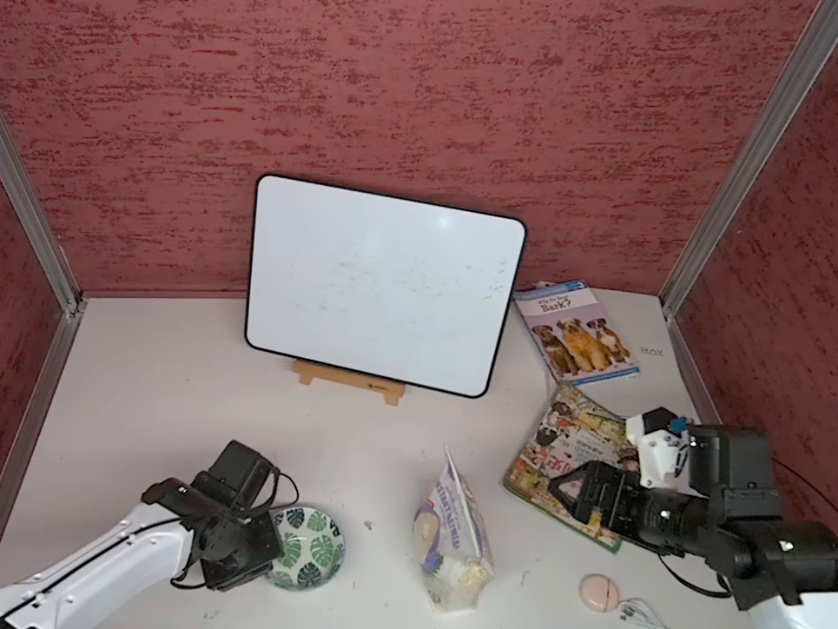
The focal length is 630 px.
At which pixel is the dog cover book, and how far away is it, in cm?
(580, 345), 113.1 cm
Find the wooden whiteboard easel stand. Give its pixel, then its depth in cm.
(393, 393), 105.1 cm
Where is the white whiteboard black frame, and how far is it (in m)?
(409, 296), 0.975 m
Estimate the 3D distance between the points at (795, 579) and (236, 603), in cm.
64.6
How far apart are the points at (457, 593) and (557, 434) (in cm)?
34.5
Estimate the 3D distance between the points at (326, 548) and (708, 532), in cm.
49.2
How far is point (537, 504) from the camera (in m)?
0.952
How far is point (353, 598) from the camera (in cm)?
87.0
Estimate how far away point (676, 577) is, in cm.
63.4
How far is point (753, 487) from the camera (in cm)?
54.8
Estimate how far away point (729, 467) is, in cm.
55.1
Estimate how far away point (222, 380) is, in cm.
110.4
